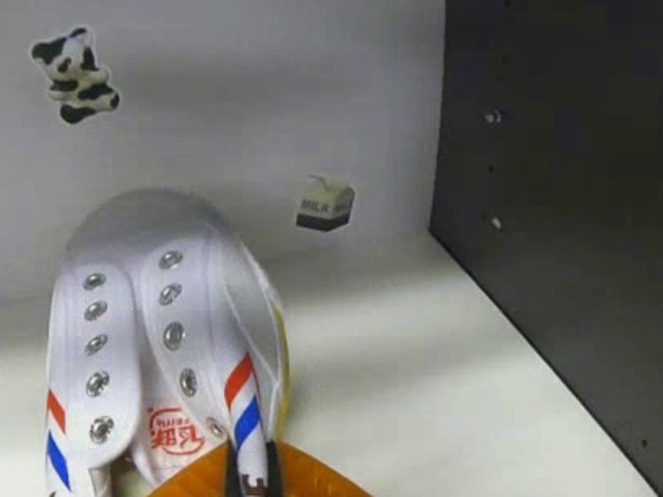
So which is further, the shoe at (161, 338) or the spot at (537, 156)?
spot at (537, 156)

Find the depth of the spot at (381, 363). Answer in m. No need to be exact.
0.27

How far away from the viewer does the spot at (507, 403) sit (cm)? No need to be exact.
24

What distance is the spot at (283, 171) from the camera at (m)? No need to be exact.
0.32

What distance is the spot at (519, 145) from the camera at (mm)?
243

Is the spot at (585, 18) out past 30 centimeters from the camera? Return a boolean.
false

